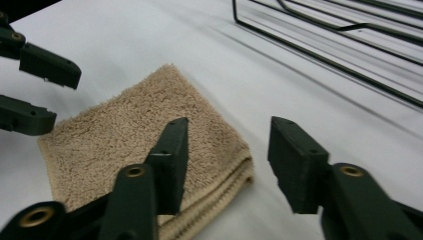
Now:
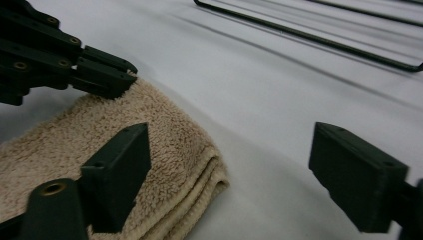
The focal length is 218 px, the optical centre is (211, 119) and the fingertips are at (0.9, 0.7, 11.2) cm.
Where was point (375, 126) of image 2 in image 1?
[387, 151]
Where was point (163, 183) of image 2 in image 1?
[199, 173]
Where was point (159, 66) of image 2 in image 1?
[199, 72]
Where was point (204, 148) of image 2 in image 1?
[240, 149]
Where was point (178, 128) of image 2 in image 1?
[217, 129]
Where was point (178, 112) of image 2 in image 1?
[218, 115]
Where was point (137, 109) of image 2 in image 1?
[178, 107]
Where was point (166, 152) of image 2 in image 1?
[203, 148]
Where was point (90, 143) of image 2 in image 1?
[136, 131]
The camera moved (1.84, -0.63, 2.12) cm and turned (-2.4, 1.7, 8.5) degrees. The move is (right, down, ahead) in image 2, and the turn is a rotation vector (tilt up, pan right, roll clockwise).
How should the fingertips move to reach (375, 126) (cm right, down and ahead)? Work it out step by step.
Match in image 1: (387, 151)
Lens distortion: small
With the camera's turn undone = (387, 151) rotated by (2.4, -1.7, -8.5) degrees = (378, 116)
Parallax in y = 116 − 126 = -10 px
Pixels from centre = 116 − 119 = -3 px
Depth = (focal length × move down − pixels from centre × move ahead) ÷ parallax = (218 × (-0.63) − (-3) × 2.12) ÷ (-10) = (-137.34 − (-6.36)) ÷ (-10) = -130.98 ÷ (-10) = 13.1 cm
Right of the camera = (x − centre x) × depth ÷ focal length = (375 − 211) × 13.1 ÷ 218 = 9.9 cm
Down from the camera = (y − centre y) × depth ÷ focal length = (126 − 119) × 13.1 ÷ 218 = 0.4 cm
From the fingertips = (right, down, depth) − fingertips = (9.9, 0.4, 13.1) − (0.9, 0.7, 11.2) = (9.0, -0.3, 1.9) cm
Between the fingers? no
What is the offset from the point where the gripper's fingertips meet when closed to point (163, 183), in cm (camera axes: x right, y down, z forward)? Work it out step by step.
Match in image 1: (199, 173)
Lens distortion: small
With the camera's turn undone = (199, 173) rotated by (2.4, -1.7, -8.5) degrees = (200, 165)
Parallax in x = 200 − 163 = 37 px
Pixels from centre = 200 − 211 = -11 px
Depth = (focal length × move right − pixels from centre × move ahead) ÷ parallax = (218 × 1.84 − (-11) × 2.12) ÷ 37 = (401.12 − (-23.32)) ÷ 37 = 424.44 ÷ 37 = 11.5 cm
Right of the camera = (x − centre x) × depth ÷ focal length = (163 − 211) × 11.5 ÷ 218 = -2.5 cm
Down from the camera = (y − centre y) × depth ÷ focal length = (183 − 119) × 11.5 ÷ 218 = 3.4 cm
From the fingertips = (right, down, depth) − fingertips = (-2.5, 3.4, 11.5) − (0.9, 0.7, 11.2) = (-3.4, 2.7, 0.3) cm
Between the fingers? no
